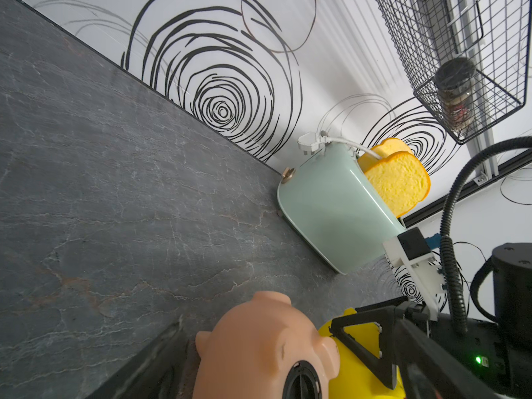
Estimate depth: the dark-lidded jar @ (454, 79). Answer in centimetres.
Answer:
27.8 centimetres or so.
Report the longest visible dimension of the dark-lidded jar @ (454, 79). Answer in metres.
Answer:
I make the dark-lidded jar @ (454, 79) about 0.102 metres.
